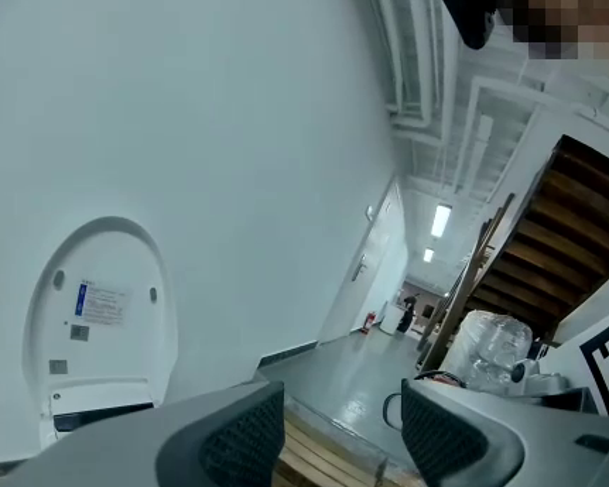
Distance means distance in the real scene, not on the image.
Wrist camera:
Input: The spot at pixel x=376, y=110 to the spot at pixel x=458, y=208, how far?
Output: 1.96 m
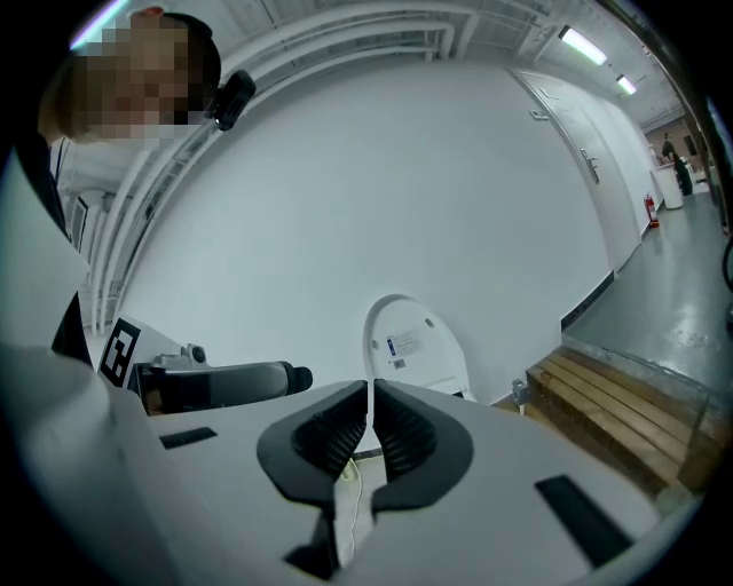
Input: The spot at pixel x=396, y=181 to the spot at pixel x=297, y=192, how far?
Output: 0.53 m
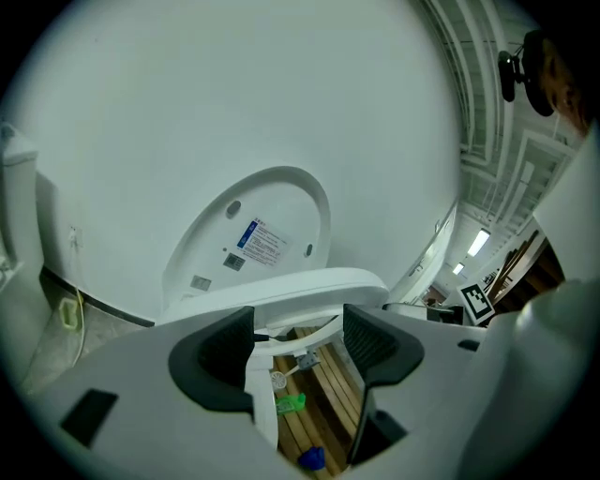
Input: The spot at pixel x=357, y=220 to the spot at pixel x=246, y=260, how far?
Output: 0.52 m
